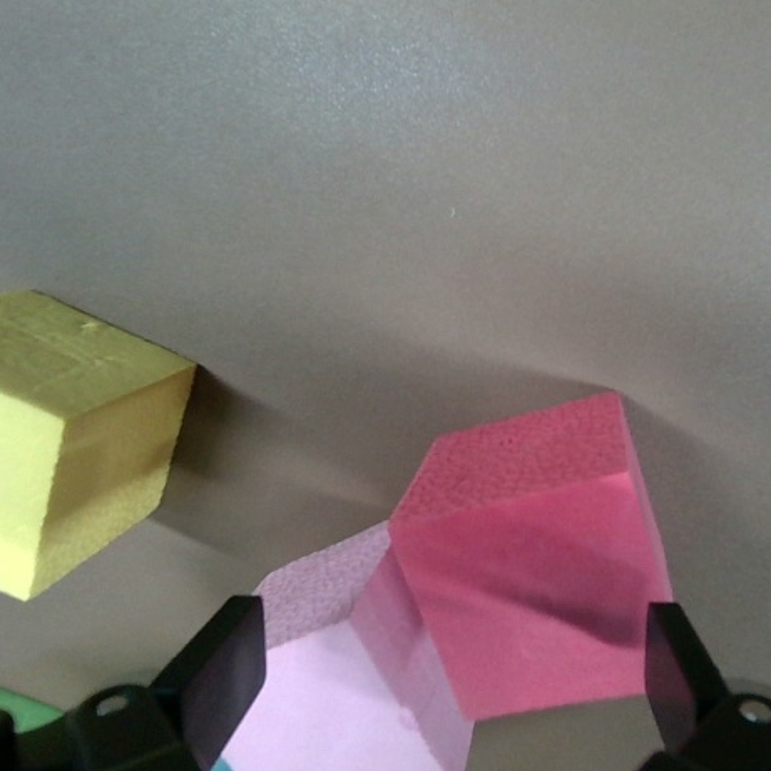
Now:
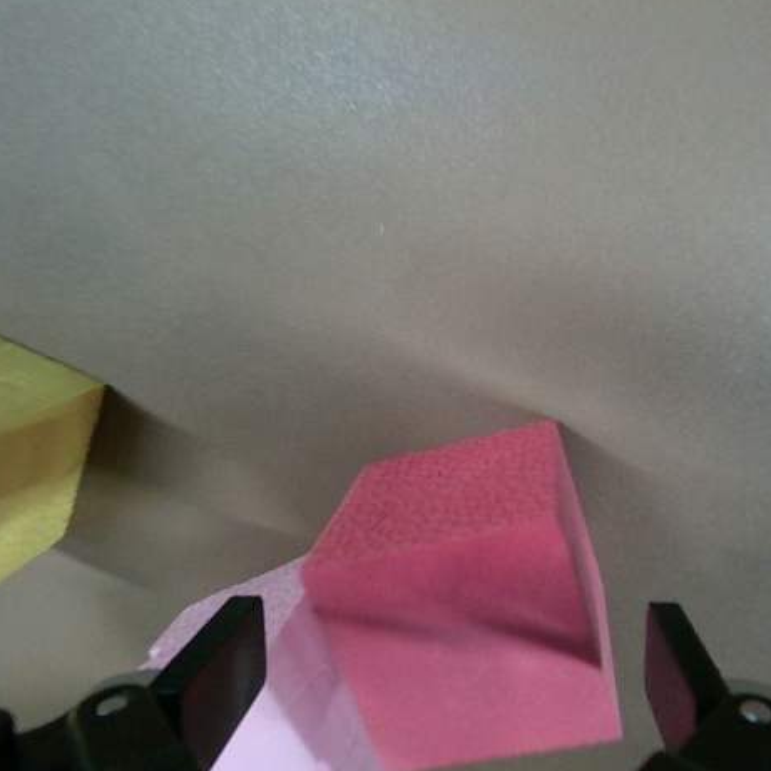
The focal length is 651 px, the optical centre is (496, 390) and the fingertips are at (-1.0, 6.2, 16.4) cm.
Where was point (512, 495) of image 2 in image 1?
[583, 456]
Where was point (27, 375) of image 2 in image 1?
[131, 355]
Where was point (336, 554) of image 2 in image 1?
[421, 510]
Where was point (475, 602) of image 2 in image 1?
[550, 552]
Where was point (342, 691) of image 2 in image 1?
[425, 639]
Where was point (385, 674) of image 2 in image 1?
[466, 623]
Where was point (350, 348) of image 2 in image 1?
[423, 326]
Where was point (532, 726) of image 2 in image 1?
[603, 674]
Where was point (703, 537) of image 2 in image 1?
[762, 505]
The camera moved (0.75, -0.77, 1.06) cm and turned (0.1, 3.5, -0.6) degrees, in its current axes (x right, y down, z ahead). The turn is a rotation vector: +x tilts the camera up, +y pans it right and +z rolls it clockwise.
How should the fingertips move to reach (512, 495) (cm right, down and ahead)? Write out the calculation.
In image 1: (583, 456)
Lens distortion: small
Corrected for the turn = (583, 456) rotated by (-0.1, -3.5, 0.6) degrees = (542, 457)
Shift in y = 457 - 495 = -38 px
Pixels from centre = 457 - 390 = 67 px
Depth = (focal length × move down - pixels from centre × move ahead) / shift = (651 × (-0.77) - 67 × 1.06) / (-38) = (-501.27 - 71.02) / (-38) = -572.29 / (-38) = 15.1 cm
Right of the camera = (x - centre x) × depth / focal length = (512 - 496) × 15.1 / 651 = 0.4 cm
Down from the camera = (y - centre y) × depth / focal length = (495 - 390) × 15.1 / 651 = 2.4 cm
Offset = (right, down, depth) - fingertips = (0.4, 2.4, 15.1) - (-1.0, 6.2, 16.4) = (1.4, -3.8, -1.3) cm
Would the fingertips close on that exact spot? no
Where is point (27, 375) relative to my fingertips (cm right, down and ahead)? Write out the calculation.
In image 1: (131, 355)
Lens distortion: small
Corrected for the turn = (131, 355) rotated by (-0.1, -3.5, 0.6) degrees = (77, 351)
Shift in x = 77 - 27 = 50 px
Pixels from centre = 77 - 496 = -419 px
Depth = (focal length × move right - pixels from centre × move ahead) / shift = (651 × 0.75 - (-419) × 1.06) / 50 = (488.25 - (-444.14)) / 50 = 932.39 / 50 = 18.6 cm
Right of the camera ≈ -13.6 cm
Down from the camera ≈ -0.4 cm
Offset = (right, down, depth) - fingertips = (-13.6, -0.4, 18.6) - (-1.0, 6.2, 16.4) = (-12.6, -6.6, 2.2) cm
Would the fingertips close on that exact spot? no
